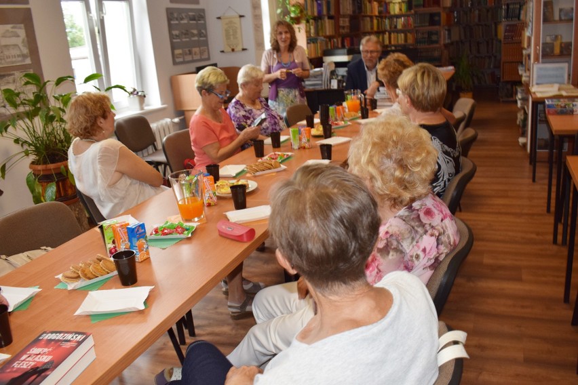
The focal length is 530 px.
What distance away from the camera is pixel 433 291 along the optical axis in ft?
4.60

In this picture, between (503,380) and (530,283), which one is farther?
(530,283)

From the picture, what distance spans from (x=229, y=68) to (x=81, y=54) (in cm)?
186

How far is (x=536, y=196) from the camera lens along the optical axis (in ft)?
14.4

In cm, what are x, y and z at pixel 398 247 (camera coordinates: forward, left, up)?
(156, -33, -16)

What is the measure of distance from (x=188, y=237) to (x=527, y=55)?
18.5 ft

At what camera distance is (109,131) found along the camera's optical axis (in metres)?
2.73

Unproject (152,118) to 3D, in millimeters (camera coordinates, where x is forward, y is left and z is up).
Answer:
(5512, 1428, 773)

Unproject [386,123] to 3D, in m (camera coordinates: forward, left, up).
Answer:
(1.77, -0.33, 0.23)

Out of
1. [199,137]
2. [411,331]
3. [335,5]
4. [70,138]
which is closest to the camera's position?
[411,331]

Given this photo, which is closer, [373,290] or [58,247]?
[373,290]

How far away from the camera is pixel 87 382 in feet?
3.84

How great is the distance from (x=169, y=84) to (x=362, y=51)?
7.10ft

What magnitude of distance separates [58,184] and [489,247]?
3.04 m

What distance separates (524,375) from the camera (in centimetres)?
221

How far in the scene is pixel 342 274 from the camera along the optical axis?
1.05 m

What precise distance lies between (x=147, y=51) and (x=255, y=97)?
2.17 metres

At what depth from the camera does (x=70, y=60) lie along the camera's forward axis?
14.4 ft

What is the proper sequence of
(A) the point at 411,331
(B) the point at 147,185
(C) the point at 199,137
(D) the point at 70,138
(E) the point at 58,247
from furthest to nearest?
(D) the point at 70,138 > (C) the point at 199,137 > (B) the point at 147,185 > (E) the point at 58,247 > (A) the point at 411,331

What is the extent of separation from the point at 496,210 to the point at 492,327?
177 cm

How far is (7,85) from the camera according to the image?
12.5 feet

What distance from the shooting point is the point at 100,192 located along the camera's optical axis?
2.61 metres

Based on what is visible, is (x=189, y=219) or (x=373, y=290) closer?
(x=373, y=290)
